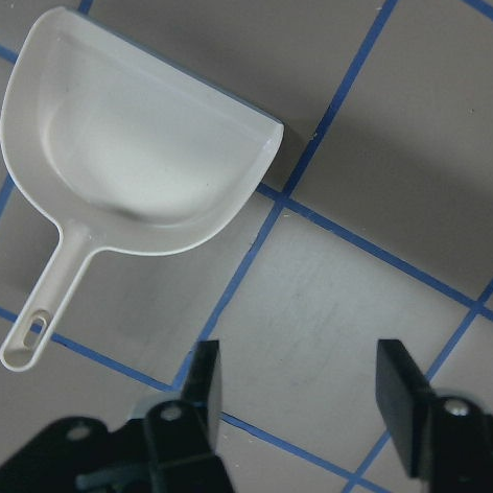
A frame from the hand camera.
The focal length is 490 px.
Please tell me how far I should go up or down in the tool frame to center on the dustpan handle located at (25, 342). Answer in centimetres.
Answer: 11.8 cm down
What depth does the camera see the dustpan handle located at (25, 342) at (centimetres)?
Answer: 46.3 cm
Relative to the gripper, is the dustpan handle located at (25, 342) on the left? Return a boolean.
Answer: true
